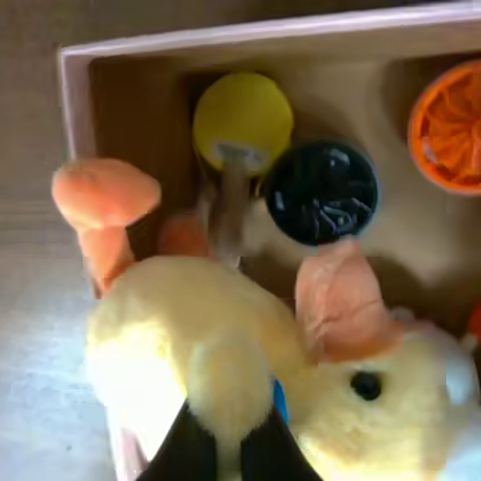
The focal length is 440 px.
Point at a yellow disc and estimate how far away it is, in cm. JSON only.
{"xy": [242, 115], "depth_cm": 21.3}
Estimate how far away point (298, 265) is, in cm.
23.7
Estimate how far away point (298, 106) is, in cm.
21.4
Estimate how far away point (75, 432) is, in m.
0.332
